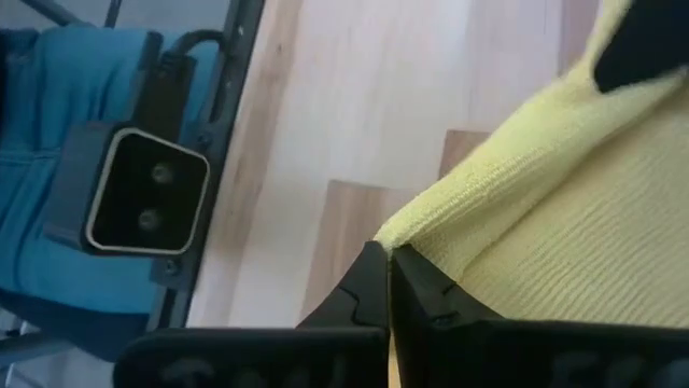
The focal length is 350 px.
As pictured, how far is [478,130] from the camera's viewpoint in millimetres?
131

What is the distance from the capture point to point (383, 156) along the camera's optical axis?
0.14 meters

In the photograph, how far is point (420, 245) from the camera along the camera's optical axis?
10.3 centimetres

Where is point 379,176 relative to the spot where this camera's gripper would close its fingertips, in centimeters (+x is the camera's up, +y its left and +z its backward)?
(2.6, -0.5, -3.5)

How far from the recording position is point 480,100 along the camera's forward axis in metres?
0.13

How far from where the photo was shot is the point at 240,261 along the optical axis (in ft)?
0.53

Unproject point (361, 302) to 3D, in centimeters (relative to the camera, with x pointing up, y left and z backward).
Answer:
(-2.1, -0.4, -6.7)

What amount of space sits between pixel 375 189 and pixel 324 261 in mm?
37

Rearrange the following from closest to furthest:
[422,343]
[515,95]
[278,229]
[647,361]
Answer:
[647,361] < [422,343] < [515,95] < [278,229]

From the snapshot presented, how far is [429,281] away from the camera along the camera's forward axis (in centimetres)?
7.7

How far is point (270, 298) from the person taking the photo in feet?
0.50

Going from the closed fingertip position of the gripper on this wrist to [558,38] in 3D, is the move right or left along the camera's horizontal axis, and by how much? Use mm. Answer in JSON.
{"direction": "right", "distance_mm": 68}

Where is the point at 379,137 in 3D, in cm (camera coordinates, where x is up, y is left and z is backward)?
(2.4, -1.5, -14.7)

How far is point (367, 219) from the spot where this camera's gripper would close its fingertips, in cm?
3.5

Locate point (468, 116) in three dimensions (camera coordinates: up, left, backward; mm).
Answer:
(30, -48, -134)

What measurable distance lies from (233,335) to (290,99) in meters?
0.14

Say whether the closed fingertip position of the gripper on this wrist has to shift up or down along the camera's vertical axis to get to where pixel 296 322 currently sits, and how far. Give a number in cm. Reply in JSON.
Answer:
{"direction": "down", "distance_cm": 3.5}

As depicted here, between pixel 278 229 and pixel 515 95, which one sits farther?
pixel 278 229

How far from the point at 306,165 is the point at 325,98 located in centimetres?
3.2

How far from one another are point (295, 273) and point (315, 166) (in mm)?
47

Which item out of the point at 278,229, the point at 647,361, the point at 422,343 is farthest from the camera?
the point at 278,229

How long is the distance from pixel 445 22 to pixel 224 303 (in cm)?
15.7

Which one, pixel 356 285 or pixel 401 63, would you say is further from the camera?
pixel 401 63

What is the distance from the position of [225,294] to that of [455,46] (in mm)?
148

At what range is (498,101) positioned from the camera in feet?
0.43

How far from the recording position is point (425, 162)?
0.450ft
